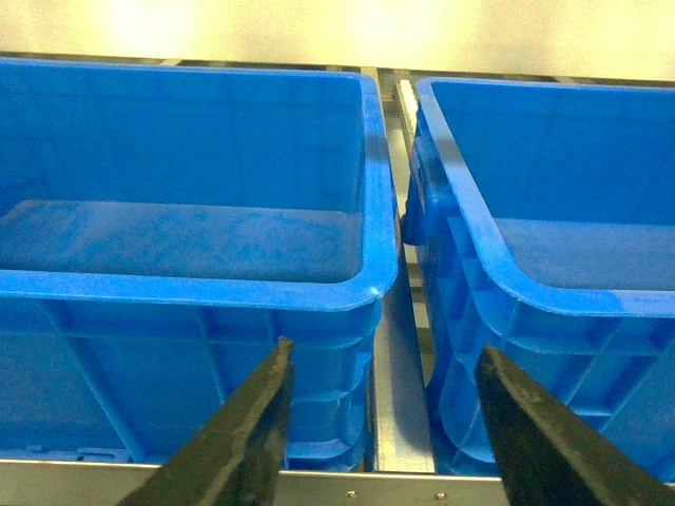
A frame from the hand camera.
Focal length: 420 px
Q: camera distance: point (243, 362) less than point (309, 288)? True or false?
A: False
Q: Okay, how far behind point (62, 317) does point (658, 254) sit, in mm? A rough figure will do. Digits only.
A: 288
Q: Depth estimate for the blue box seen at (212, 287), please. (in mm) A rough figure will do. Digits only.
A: 165
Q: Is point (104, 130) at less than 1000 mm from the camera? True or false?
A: True
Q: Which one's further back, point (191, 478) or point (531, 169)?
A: point (531, 169)
